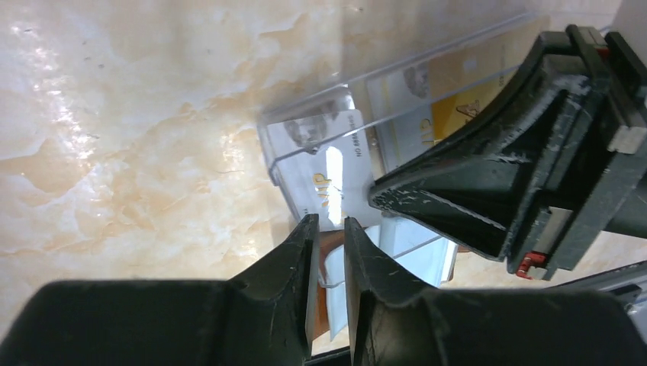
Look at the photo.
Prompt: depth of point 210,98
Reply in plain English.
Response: Point 210,98 sits about 18.3 centimeters away.

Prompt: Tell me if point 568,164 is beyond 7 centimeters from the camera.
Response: Yes

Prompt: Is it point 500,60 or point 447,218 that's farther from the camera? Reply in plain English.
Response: That would be point 500,60.

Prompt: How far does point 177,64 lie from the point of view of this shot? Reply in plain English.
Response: It's roughly 17.0 centimeters from the lens.

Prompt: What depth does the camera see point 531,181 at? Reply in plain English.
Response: About 13.8 centimeters from the camera.

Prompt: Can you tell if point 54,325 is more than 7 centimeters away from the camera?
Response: No

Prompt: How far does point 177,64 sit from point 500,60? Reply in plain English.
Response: Close to 20.4 centimeters.

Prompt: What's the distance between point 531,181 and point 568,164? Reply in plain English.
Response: The distance is about 1.4 centimeters.

